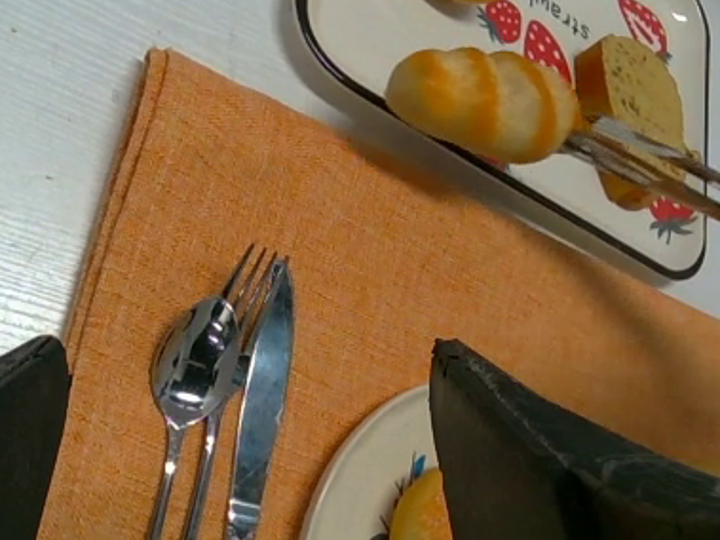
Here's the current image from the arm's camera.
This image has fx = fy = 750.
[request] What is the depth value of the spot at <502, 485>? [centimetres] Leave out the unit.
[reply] 10.5
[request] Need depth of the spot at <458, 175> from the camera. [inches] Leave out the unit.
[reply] 17.2
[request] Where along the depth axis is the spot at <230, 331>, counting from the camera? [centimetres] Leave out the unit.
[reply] 30.1
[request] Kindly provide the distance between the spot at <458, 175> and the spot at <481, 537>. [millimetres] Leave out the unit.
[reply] 337
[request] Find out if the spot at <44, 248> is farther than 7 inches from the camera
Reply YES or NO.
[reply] YES
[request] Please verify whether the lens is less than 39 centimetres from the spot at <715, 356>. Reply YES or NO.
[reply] NO
